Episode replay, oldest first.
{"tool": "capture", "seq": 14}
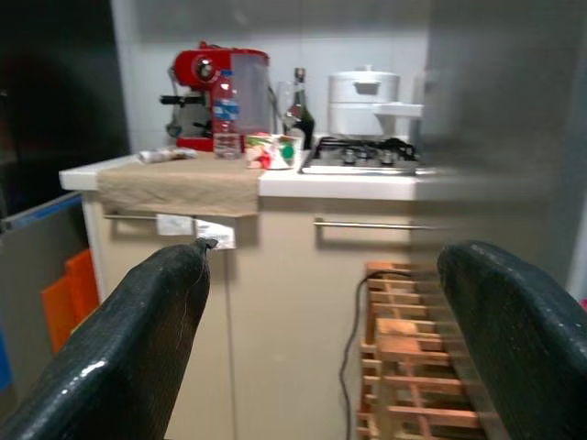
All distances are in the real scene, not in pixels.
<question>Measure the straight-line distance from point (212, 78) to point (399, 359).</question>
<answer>roughly 77.7 cm</answer>
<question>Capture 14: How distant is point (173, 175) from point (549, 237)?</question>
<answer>61.1 cm</answer>
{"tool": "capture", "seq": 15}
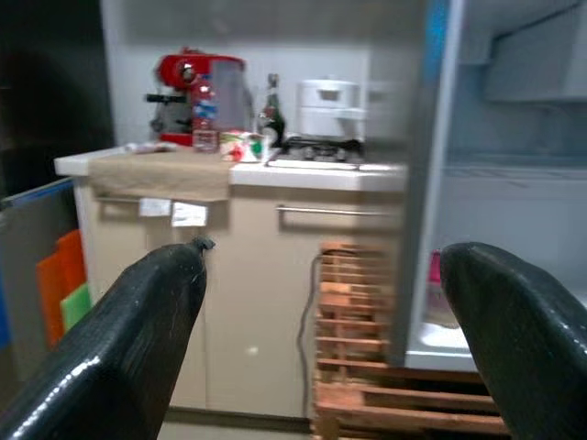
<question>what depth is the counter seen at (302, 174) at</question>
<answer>79.5 cm or so.</answer>
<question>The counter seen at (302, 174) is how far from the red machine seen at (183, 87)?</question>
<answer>Around 50.1 cm, point to point.</answer>
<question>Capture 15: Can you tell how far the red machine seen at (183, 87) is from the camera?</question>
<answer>104.7 cm.</answer>
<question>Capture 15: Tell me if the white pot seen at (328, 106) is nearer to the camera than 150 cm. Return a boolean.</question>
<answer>True</answer>
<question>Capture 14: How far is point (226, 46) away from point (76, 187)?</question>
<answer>approx 63.4 cm</answer>
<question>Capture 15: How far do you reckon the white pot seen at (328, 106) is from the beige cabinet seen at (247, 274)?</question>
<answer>The distance is about 49.5 cm.</answer>
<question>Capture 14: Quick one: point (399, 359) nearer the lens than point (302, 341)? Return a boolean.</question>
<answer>True</answer>
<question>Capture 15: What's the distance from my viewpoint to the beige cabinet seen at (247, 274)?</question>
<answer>Maybe 87.4 cm.</answer>
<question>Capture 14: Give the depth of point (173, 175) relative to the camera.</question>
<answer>Somewhere near 69.8 cm.</answer>
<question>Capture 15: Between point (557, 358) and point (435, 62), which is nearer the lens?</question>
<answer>That's point (557, 358).</answer>
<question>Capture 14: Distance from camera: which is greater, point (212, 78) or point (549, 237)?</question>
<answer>Probably point (212, 78).</answer>
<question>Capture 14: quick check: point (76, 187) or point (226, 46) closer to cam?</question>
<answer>The closer one is point (76, 187).</answer>
